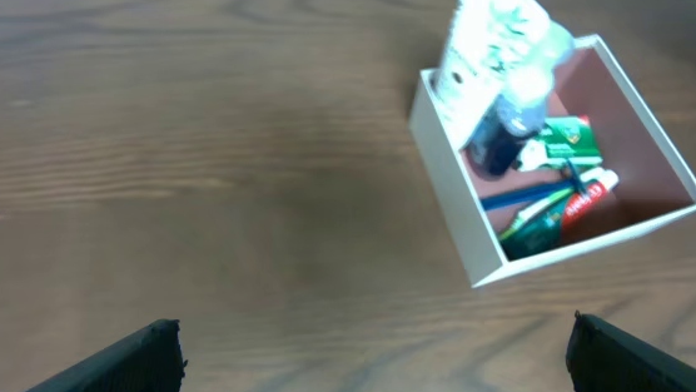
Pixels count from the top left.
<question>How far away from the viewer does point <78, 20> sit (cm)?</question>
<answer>51.2 centimetres</answer>
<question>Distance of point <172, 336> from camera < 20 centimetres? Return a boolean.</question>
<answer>true</answer>
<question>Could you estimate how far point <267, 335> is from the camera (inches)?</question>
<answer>14.4 inches</answer>
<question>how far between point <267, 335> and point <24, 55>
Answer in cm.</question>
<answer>44.0 centimetres</answer>
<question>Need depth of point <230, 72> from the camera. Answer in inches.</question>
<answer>19.0 inches</answer>
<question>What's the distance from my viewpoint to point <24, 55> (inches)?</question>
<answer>19.3 inches</answer>
